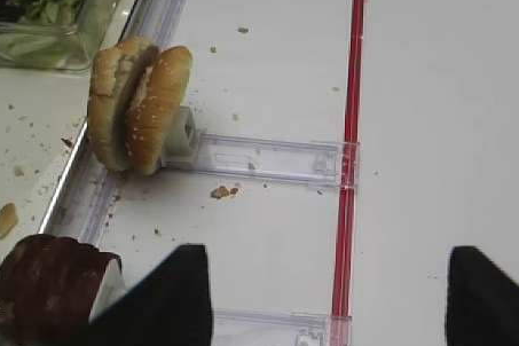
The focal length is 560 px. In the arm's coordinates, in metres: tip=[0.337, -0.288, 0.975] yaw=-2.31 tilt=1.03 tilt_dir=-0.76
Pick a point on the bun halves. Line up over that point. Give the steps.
Bun halves: pixel (138, 105)
Where the gripper would land: below the picture
Gap right in the picture ≈ -0.109 m
Gap up in the picture ≈ 0.173 m
Picture right, in the arm's axes = (cos(yaw), sin(yaw)) = (cos(-2.31), sin(-2.31)) = (-0.674, -0.739)
Picture up, in the arm's axes = (-sin(yaw), cos(yaw)) = (0.739, -0.674)
Move = gap right × picture right + gap up × picture up = -0.109 × (-0.674, -0.739) + 0.173 × (0.739, -0.674) = (0.201, -0.036) m
New position = tip + move = (0.337, -0.288) + (0.201, -0.036) = (0.538, -0.324) m
Distance to move = √(0.201² + (-0.036)²) = 0.204 m
Lined up before the move (within 0.02 m)? 0.204 ≥ 0.02, so no
